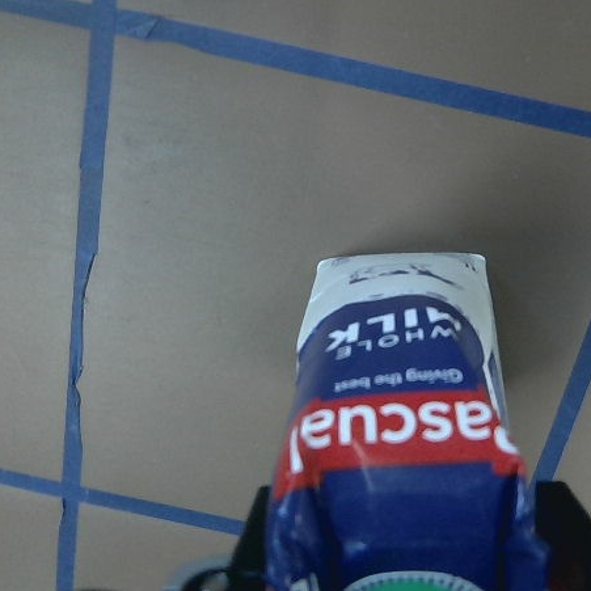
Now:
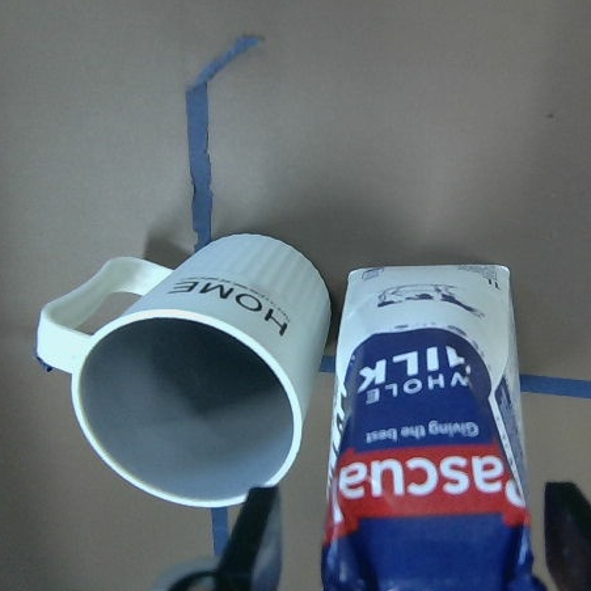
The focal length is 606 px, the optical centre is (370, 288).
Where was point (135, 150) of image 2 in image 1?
out of view
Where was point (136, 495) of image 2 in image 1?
out of view
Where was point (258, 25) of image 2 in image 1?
out of view
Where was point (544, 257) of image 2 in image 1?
out of view
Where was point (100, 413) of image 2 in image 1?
out of view
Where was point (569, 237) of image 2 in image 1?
out of view
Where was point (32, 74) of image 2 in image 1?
out of view
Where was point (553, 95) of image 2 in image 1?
out of view
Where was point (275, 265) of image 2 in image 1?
out of view
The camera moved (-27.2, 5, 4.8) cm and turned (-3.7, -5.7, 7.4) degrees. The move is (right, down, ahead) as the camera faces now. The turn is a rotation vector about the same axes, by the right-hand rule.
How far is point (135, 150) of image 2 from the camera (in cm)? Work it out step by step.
Same point in image 1: out of view, so can't triangulate
Depth: about 27.6 cm
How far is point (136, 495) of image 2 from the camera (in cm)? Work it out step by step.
Same point in image 1: out of view, so can't triangulate
Depth: about 35.8 cm
